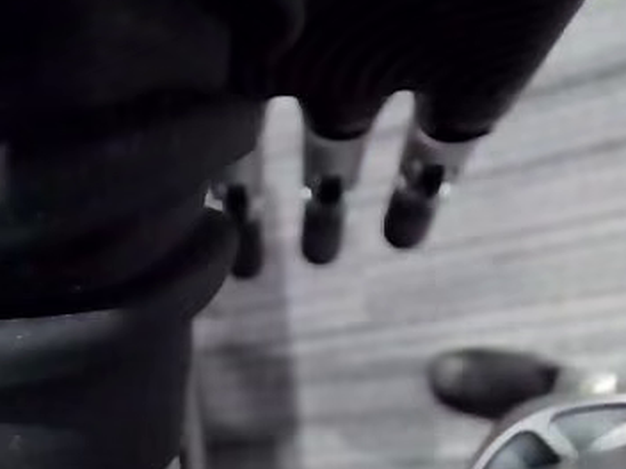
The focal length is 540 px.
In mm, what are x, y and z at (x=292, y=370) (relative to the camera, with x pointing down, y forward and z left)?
(150, 578, 22)

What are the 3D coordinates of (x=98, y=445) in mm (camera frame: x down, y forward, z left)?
(27, 65, 28)

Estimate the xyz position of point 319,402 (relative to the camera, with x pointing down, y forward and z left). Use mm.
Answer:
(182, 565, -7)

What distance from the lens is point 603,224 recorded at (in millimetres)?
529

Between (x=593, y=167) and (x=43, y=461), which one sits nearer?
(x=43, y=461)

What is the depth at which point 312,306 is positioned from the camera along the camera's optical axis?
58.2 centimetres

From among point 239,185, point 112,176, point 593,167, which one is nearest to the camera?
point 112,176

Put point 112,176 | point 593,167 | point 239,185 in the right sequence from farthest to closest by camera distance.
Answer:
point 593,167 > point 239,185 > point 112,176

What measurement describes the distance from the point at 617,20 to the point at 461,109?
543mm

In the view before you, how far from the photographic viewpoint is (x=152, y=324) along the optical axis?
6.3 centimetres

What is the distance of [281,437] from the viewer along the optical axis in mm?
571

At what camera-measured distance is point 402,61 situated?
3.79 inches

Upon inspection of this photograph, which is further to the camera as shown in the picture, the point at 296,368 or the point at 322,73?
the point at 296,368

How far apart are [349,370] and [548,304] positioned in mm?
204

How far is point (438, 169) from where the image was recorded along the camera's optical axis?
0.492 ft

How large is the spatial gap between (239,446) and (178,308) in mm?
573

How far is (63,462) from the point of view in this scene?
0.063 meters

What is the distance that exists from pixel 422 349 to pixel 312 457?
0.551ft

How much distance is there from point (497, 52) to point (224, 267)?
5.9 centimetres

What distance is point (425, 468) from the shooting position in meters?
0.521

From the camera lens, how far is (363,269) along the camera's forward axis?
1.875 feet

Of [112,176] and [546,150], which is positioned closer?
[112,176]

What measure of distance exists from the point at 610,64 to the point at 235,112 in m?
0.587
